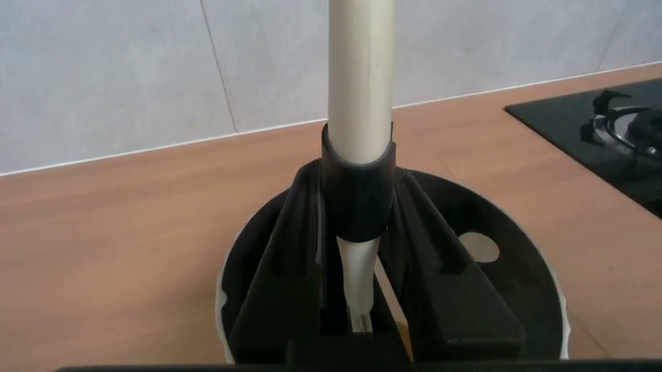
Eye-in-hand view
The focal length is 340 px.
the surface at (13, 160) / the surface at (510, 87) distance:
102 centimetres
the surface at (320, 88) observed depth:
65 centimetres
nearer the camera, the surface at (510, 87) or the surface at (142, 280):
the surface at (142, 280)
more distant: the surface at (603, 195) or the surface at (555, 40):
the surface at (555, 40)
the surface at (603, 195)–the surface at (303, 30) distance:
54 centimetres
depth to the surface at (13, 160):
58 centimetres
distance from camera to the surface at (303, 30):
57 centimetres
